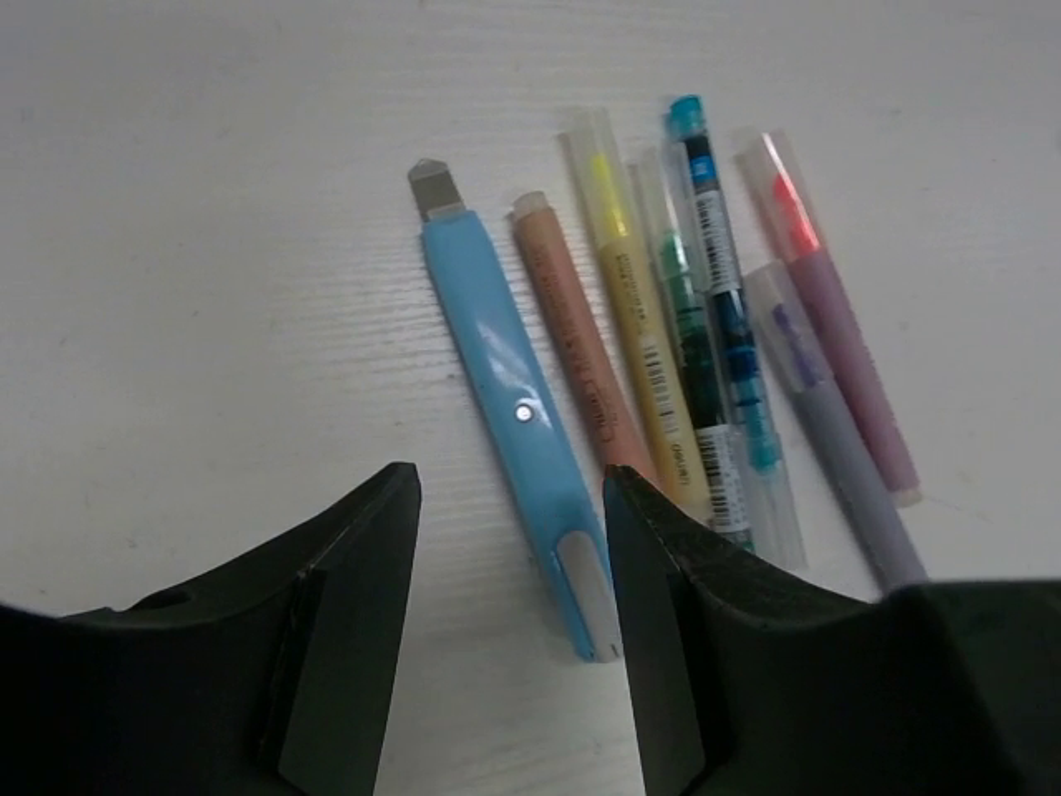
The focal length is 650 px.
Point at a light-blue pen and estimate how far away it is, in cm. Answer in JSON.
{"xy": [509, 397], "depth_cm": 17.2}
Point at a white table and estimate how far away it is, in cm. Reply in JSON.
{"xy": [201, 249], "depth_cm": 16.8}
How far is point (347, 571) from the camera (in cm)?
9.3
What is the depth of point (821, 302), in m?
0.192
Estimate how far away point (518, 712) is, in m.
0.173
